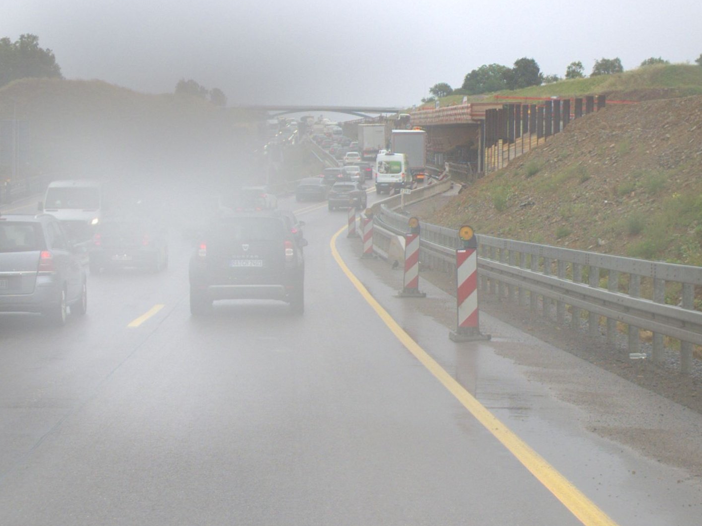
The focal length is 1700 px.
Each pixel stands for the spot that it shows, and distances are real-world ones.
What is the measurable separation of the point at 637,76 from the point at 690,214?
64.0ft

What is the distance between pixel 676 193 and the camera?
46932 millimetres

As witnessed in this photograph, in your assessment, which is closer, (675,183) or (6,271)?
(6,271)

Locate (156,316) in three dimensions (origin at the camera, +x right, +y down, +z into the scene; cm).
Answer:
(-298, 82, 2606)

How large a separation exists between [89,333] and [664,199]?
27.0 metres

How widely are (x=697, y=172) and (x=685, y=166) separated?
252cm

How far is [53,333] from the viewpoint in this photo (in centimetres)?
2313

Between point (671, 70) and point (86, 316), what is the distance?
848 cm

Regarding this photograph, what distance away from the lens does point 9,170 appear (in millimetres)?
22998

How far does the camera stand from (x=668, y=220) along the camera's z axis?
40215 mm

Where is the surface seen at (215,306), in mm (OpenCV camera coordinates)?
(-2063, 661, 25825)

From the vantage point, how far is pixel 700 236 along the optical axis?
3575cm

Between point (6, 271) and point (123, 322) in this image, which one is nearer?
point (6, 271)

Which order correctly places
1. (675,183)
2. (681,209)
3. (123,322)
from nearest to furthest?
(123,322) → (681,209) → (675,183)

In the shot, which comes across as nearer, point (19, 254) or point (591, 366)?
point (591, 366)

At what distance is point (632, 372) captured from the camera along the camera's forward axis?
18.3 metres

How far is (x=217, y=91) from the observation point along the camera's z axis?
2579 centimetres

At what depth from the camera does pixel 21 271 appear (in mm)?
22999

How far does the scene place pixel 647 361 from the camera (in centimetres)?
1986

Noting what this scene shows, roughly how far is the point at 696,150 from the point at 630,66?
101ft

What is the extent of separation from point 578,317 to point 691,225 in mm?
12274

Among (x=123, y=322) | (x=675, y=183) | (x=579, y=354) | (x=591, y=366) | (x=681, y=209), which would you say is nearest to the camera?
(x=591, y=366)

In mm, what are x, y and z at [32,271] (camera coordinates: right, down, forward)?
(-4325, 120, 23028)
